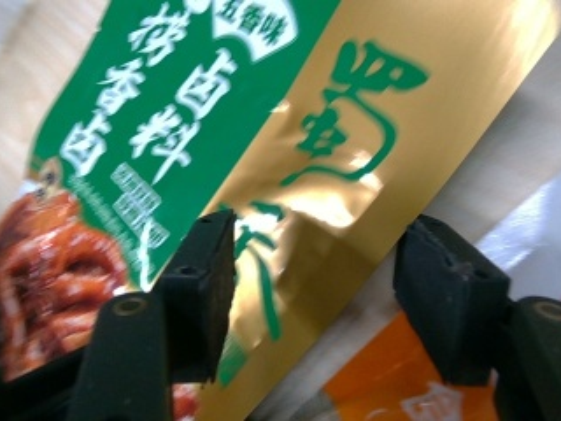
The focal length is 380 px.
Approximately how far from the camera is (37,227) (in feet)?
0.53

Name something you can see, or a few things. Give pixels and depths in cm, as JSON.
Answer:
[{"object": "packet", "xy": [170, 113], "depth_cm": 14.0}]

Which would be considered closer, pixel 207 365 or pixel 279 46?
pixel 207 365

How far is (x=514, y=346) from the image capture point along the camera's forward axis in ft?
0.21

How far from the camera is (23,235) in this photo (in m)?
0.16

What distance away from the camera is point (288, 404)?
0.12 m

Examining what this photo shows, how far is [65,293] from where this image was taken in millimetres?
145

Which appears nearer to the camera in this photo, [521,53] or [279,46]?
[521,53]

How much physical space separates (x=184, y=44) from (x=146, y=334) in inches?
4.63

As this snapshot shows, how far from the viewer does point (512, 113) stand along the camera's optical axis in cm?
10.7

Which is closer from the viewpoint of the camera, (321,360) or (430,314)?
(430,314)

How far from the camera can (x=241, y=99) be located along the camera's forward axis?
13.0 centimetres

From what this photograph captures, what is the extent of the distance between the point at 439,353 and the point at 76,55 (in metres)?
0.20

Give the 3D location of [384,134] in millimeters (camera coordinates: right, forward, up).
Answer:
(26, 96, 19)

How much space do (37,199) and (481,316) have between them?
6.84 inches

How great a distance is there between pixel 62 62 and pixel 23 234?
0.289 feet

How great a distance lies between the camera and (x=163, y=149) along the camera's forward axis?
138 millimetres

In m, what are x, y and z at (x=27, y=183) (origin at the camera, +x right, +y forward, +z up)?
(-0.116, 0.172, 0.012)
